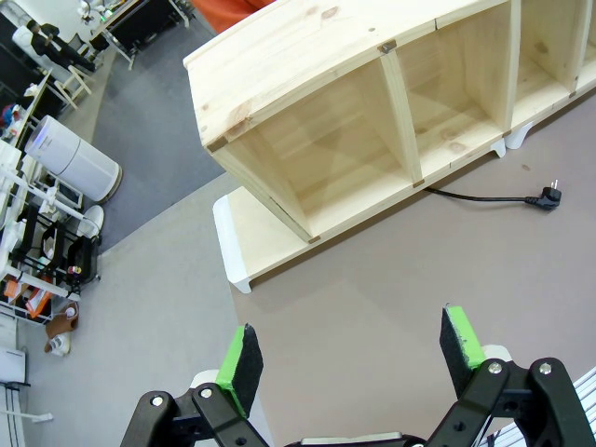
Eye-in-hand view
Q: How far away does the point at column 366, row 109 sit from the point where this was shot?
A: Estimated at 0.55 meters.
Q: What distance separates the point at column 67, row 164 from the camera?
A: The depth is 2.01 meters.
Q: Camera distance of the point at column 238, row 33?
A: 0.38 meters, roughly.
